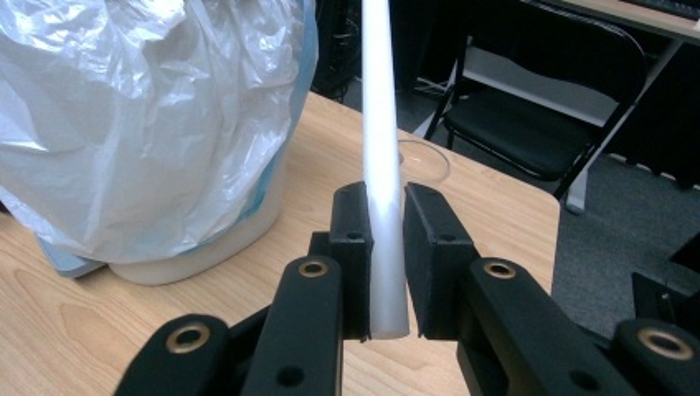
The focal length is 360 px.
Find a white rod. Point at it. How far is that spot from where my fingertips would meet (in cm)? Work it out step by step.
Where the fingertips would meet: pixel (377, 218), depth ≈ 11.2 cm
White rod: pixel (382, 179), depth ≈ 11.3 cm
Ahead = object depth - fingertip depth = 11.3 - 11.2 = 0.1 cm
Right of the fingertips ≈ 0.1 cm
Down from the fingertips ≈ -1.2 cm
Total distance = √(ahead² + right² + down²) = √(0.1² + 0.1² + (-1.2)²) = 1.2 cm
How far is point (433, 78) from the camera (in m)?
2.090
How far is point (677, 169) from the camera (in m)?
1.793
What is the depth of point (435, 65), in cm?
203.6
